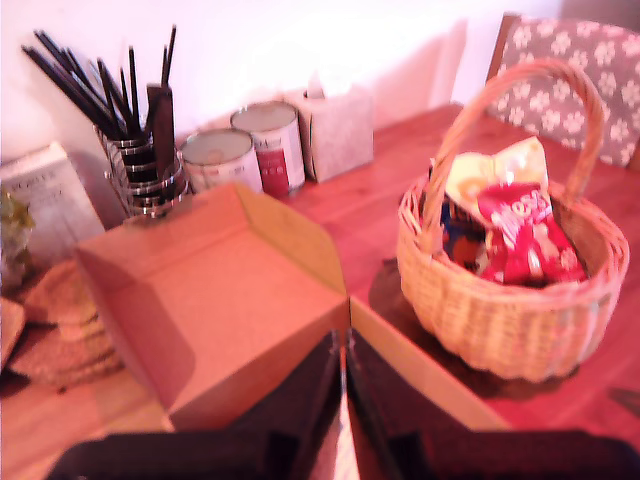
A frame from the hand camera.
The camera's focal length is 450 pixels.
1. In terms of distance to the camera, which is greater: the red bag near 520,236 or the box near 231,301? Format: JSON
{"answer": "box"}
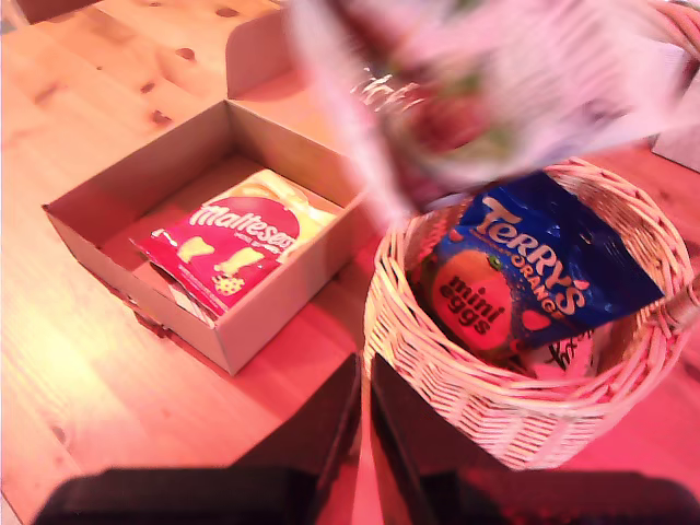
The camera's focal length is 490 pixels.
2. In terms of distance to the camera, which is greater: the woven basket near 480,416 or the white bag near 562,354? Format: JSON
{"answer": "white bag"}
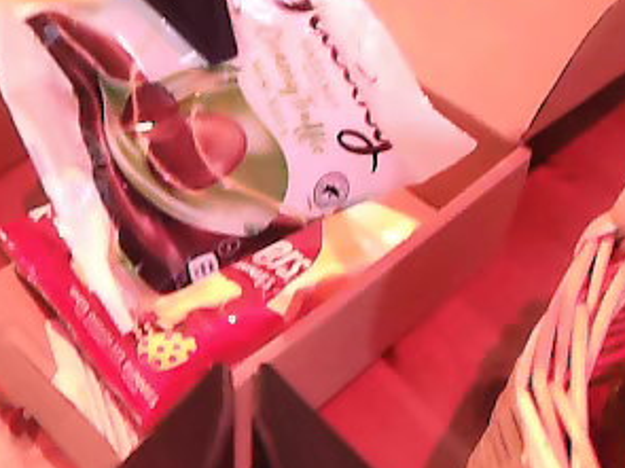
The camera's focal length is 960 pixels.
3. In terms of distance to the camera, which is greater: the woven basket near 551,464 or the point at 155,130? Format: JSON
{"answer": "point at 155,130"}
